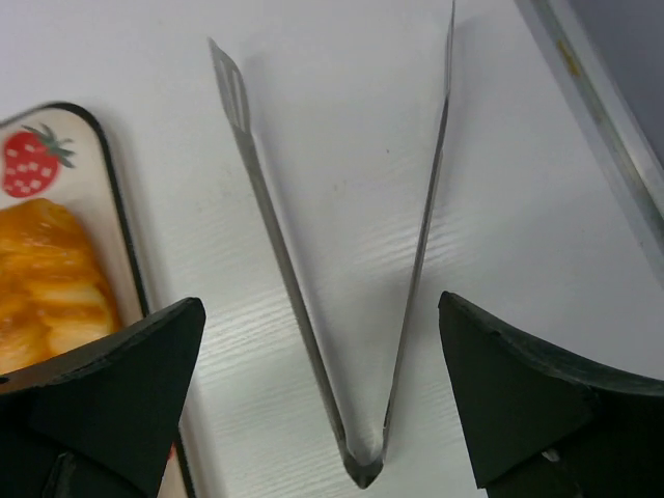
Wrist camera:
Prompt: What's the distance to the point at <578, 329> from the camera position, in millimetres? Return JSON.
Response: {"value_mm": 229}

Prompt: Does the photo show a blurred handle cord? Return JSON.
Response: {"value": false}

